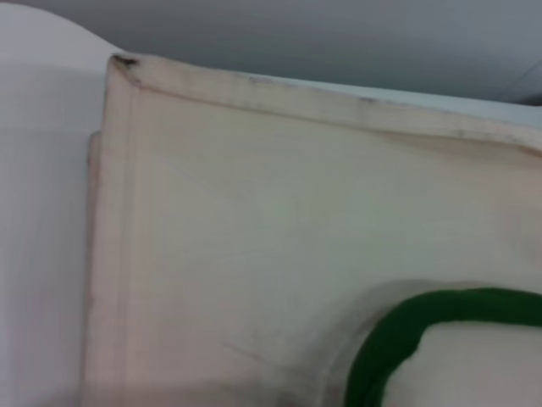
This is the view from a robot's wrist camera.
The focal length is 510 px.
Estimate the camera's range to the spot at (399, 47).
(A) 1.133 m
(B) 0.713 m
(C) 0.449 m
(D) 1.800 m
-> C
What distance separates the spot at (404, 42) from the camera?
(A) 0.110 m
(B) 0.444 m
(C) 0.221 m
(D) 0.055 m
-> B
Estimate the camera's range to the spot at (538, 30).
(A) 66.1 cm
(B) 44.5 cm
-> B
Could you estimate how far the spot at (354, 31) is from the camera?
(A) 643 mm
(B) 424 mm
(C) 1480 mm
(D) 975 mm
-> B
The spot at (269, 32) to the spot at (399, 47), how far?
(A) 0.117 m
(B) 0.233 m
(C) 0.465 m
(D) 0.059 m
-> A
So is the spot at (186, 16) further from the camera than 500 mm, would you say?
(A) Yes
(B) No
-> B
